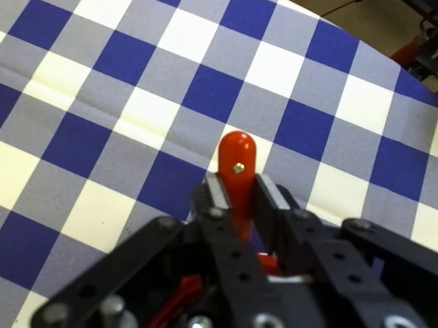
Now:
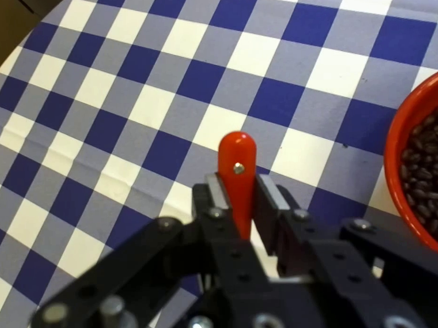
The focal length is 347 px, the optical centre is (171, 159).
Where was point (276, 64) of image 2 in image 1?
[29, 192]
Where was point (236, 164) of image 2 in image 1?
moved
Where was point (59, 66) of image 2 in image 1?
out of view
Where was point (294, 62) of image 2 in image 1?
[52, 193]
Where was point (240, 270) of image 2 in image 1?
on the gripper
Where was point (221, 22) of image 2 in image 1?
out of view
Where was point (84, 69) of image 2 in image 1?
out of view
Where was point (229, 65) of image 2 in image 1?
out of view
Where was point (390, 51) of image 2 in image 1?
[160, 197]
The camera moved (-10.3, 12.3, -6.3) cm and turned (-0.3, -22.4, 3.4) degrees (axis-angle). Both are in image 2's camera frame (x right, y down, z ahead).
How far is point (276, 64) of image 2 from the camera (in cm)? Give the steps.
In image 1: (29, 192)
Lens distortion: small
Without the rotation = (29, 192) rotated by (0.3, 22.4, -3.4) degrees = (174, 192)
Parallax in y = 192 − 64 = 128 px
Pixels from centre = 192 − 159 = 33 px
Depth = (focal length × move down − pixels from centre × move ahead) ÷ parallax = (347 × 12.3 − 33 × (-6.3)) ÷ 128 = (4268.1 − (-207.9)) ÷ 128 = 4476 ÷ 128 = 35.0 cm
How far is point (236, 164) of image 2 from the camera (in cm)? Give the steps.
In image 1: it moved, so can't triangulate
Depth ≈ 16.0 cm
